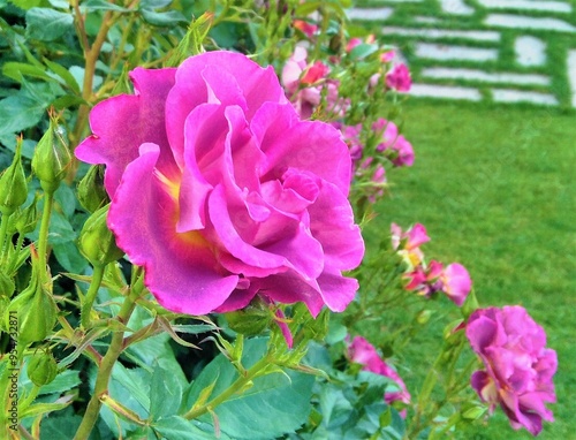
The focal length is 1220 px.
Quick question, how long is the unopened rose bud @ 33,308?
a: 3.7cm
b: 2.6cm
b
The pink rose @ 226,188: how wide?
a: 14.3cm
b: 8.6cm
b
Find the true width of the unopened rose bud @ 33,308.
1.4cm
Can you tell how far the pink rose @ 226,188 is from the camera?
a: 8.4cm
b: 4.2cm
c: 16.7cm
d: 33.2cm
d
